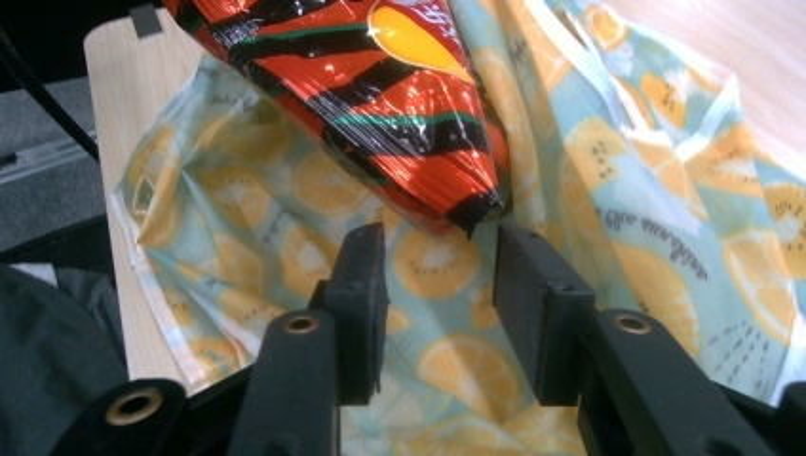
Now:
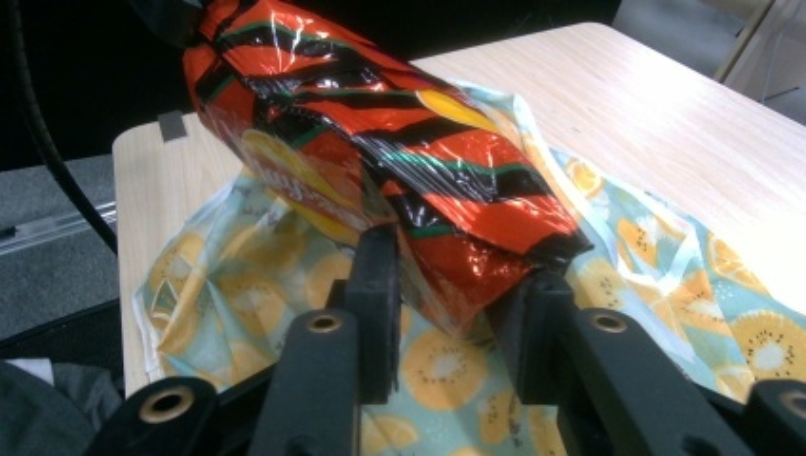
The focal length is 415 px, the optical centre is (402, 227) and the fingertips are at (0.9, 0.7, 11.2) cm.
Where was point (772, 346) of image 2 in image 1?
[789, 218]
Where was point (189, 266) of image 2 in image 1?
[163, 159]
